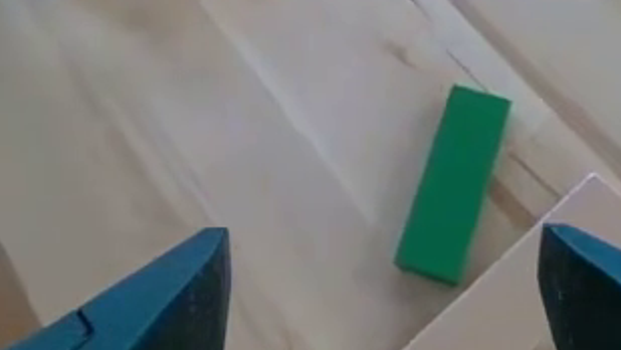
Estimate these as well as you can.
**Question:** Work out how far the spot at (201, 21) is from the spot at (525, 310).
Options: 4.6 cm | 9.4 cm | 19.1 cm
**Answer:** 19.1 cm

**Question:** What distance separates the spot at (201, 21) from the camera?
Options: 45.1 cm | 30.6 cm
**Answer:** 30.6 cm

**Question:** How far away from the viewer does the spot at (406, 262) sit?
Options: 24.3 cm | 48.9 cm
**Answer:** 24.3 cm

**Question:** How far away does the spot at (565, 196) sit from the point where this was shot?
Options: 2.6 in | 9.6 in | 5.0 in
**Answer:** 9.6 in

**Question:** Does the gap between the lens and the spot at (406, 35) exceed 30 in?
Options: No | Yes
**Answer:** No

